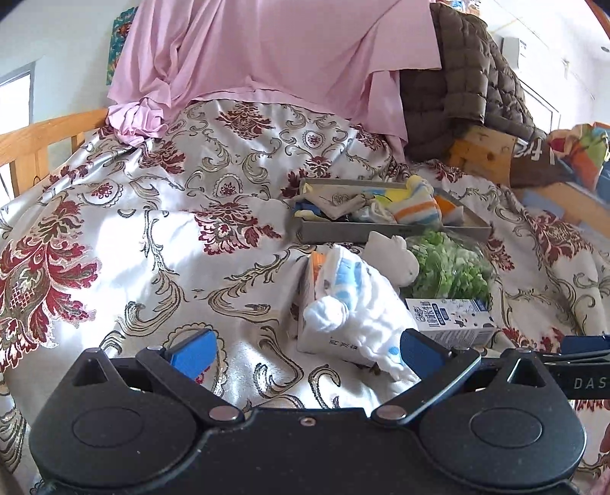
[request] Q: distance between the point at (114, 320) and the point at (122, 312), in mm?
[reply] About 18 mm
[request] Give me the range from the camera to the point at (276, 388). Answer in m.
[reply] About 0.203 m
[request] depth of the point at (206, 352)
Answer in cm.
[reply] About 12.3 cm
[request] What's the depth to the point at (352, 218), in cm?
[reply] About 46.1 cm
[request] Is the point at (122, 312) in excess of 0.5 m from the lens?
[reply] No
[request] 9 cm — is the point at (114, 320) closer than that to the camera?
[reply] No
